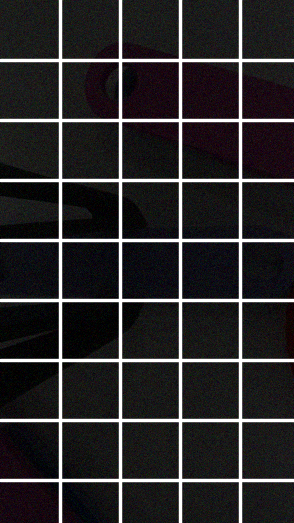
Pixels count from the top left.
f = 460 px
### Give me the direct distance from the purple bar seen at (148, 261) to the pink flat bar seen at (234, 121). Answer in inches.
~1.5 in

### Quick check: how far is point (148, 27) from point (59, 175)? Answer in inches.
I get 1.9 in.

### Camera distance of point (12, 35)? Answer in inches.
I'd estimate 5.0 in.

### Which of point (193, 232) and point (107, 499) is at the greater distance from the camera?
Point (107, 499), I'd say.

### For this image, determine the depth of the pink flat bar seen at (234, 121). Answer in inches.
Close to 4.2 in.

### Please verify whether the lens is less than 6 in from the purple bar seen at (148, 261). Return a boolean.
true

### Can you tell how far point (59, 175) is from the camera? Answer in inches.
Approximately 5.1 in.

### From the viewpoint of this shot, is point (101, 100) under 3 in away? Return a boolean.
false

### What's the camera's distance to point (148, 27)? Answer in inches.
The depth is 4.7 in.

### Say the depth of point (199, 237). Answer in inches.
Point (199, 237) sits about 4.4 in away.

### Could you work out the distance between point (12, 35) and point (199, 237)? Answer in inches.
Estimated: 3.2 in.

